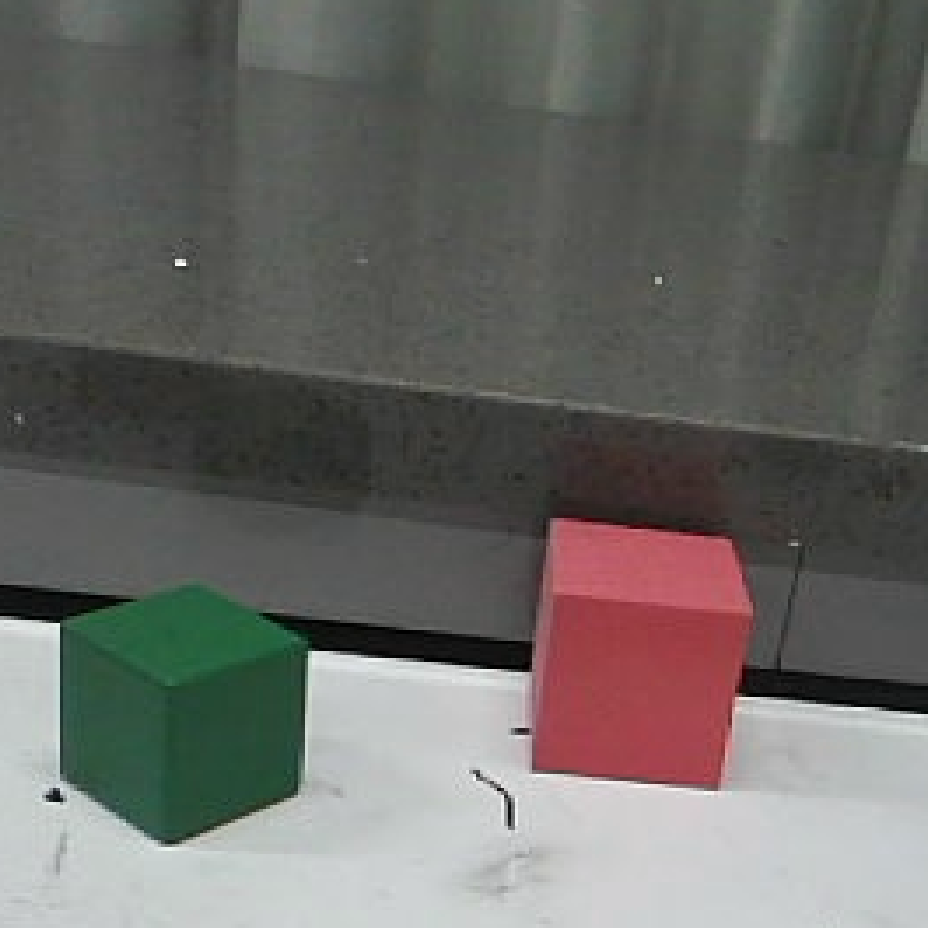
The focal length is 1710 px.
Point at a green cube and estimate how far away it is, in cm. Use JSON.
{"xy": [183, 691], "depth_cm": 44.3}
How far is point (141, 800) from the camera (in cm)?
45.9
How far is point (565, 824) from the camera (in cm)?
49.9
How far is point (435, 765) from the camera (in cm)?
52.0
